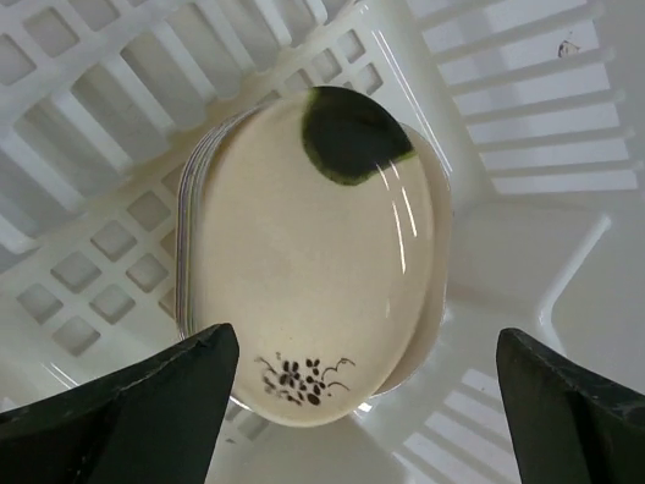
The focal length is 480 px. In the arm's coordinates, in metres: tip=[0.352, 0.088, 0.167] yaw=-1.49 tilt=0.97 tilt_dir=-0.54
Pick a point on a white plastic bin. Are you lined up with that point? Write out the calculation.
White plastic bin: pixel (552, 98)
Where the gripper would land if lowered straight down: (264, 304)
Offset right in the picture ~ 0.164 m
Offset up in the picture ~ 0.102 m
Picture right, in the arm's axes = (cos(yaw), sin(yaw)) = (cos(-1.49), sin(-1.49)) = (0.081, -0.997)
Picture up, in the arm's axes = (-sin(yaw), cos(yaw)) = (0.997, 0.081)
Move = offset right * picture right + offset up * picture up = 0.164 * (0.081, -0.997) + 0.102 * (0.997, 0.081) = (0.115, -0.155) m
New position = tip + move = (0.352, 0.088) + (0.115, -0.155) = (0.467, -0.067) m
Length of the move = sqrt(0.115**2 + (-0.155)**2) = 0.193 m
Lined up (within 0.02 m)? 0.193 >= 0.02, so no
